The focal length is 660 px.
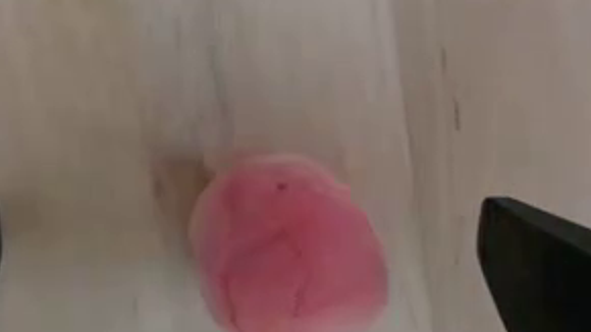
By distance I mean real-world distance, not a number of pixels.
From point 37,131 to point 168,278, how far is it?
0.116 feet

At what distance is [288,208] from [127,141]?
1.20 inches

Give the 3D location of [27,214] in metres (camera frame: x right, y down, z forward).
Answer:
(-0.046, 0.009, 0.108)

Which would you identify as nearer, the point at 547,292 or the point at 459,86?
the point at 547,292

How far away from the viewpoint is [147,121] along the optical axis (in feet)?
0.366

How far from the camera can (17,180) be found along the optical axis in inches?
4.20

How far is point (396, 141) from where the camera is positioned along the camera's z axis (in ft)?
0.416

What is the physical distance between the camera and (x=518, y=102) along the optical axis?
0.133 m

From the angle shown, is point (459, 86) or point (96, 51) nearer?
point (96, 51)

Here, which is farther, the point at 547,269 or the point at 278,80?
the point at 278,80

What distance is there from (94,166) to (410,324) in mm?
68

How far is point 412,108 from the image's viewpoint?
4.97 inches

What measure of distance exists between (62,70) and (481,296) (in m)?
0.091

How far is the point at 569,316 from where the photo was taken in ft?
0.308

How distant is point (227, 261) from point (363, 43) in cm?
4.6

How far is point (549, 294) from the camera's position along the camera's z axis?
9.7 centimetres

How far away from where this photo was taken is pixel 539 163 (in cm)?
13.7

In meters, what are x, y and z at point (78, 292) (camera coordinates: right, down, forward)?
(-0.039, 0.023, 0.114)

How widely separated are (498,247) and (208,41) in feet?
0.185

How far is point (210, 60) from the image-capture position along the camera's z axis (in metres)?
0.113

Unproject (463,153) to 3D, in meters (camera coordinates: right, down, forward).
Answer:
(0.030, -0.003, 0.131)
